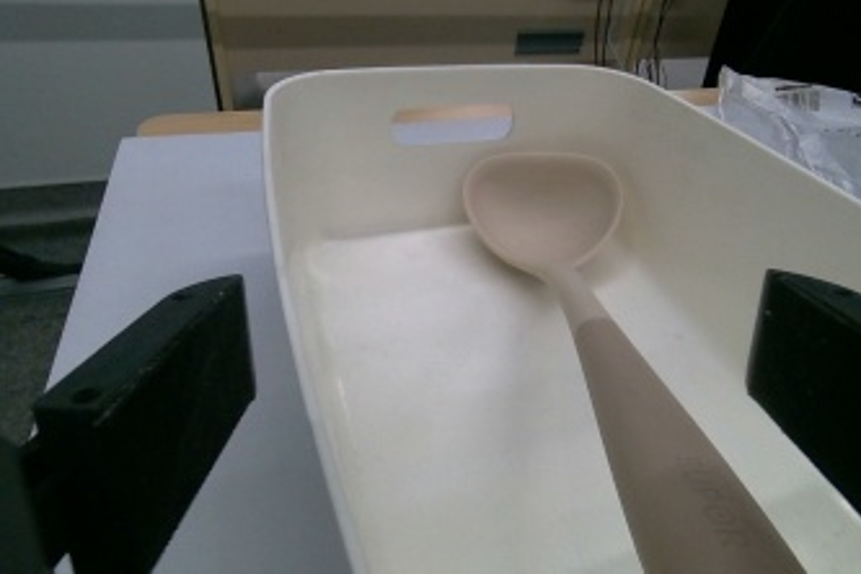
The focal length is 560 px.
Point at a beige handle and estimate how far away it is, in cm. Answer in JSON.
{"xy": [704, 531], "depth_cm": 8.3}
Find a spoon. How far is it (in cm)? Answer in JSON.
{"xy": [541, 197], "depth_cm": 31.9}
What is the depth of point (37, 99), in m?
1.240
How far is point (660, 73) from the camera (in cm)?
173.4
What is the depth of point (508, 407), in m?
0.236
